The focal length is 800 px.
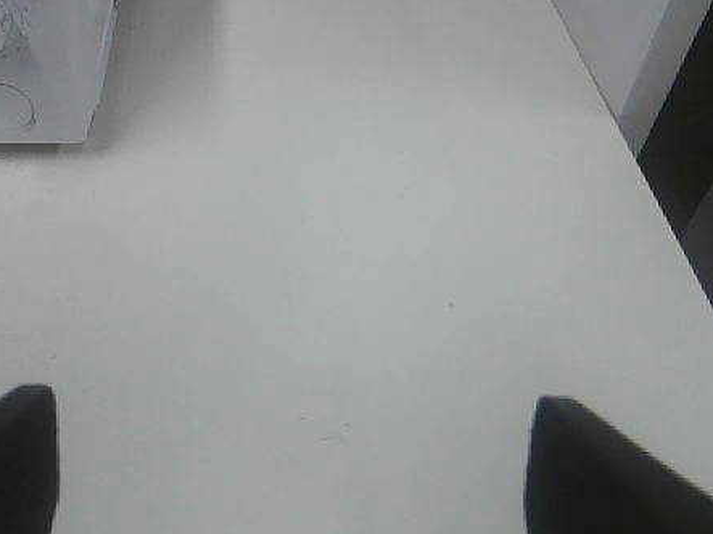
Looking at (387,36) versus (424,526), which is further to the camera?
(387,36)

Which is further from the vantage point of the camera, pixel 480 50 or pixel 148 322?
pixel 480 50

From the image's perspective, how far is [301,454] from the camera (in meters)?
0.38

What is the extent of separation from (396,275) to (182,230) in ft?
0.42

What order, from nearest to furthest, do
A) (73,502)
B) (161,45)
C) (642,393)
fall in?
(73,502) < (642,393) < (161,45)

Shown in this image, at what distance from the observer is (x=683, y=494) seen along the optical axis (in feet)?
0.32

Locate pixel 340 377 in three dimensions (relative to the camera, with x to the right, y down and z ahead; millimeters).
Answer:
(-8, 55, 405)

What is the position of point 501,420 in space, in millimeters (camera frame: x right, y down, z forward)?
(69, 74, 397)

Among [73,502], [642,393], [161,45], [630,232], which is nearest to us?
[73,502]

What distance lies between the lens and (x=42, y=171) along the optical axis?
1.600 ft

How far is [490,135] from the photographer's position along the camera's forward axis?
54.6cm

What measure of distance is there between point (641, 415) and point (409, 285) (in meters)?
0.13

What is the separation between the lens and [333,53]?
597 millimetres

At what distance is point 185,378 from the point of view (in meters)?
0.40

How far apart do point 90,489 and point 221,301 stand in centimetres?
11.9

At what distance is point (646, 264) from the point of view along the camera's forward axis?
1.566 feet

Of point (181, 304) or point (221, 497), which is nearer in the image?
point (221, 497)

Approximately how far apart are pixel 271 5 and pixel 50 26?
243 millimetres

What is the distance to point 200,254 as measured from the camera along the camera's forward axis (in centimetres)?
45.2

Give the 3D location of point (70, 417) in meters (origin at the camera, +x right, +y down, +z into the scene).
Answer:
(-0.136, 0.071, 0.377)

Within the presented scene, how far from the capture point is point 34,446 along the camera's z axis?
0.10 m

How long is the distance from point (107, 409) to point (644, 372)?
0.27 m

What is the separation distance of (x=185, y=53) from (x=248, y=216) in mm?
178
